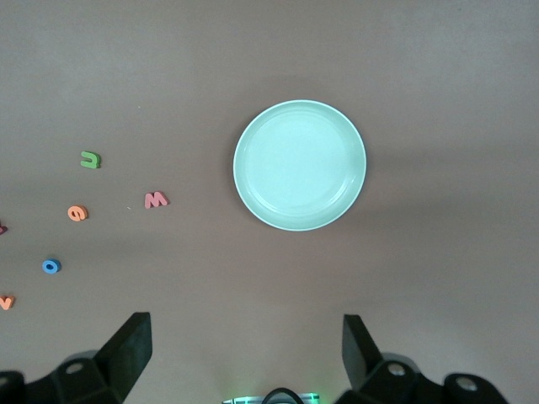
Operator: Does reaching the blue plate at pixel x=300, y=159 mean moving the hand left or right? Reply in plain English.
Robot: It's right for the blue plate at pixel x=300, y=159.
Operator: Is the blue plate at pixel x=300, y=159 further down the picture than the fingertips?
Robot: No.
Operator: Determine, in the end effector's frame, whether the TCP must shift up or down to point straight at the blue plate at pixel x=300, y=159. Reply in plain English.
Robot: Move the gripper up.
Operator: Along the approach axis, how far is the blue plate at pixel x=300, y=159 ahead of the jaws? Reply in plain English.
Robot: Roughly 13.8 inches ahead of the tips.
